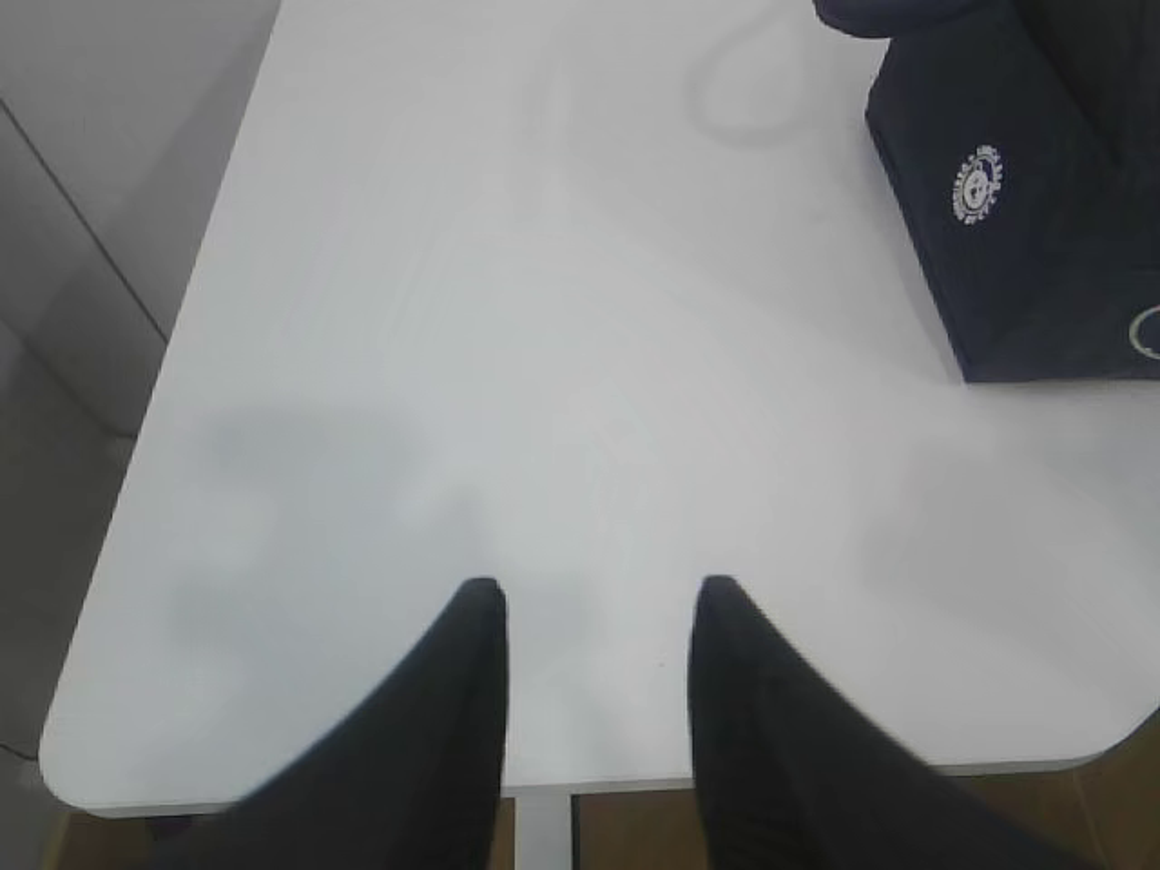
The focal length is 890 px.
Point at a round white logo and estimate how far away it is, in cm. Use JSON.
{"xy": [981, 176], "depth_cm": 40.5}
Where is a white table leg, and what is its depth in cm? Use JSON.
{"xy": [541, 814], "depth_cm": 34.2}
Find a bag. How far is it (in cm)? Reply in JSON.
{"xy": [1012, 116], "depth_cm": 37.8}
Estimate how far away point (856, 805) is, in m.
0.07
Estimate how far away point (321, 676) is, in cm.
36.6
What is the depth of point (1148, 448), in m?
0.39
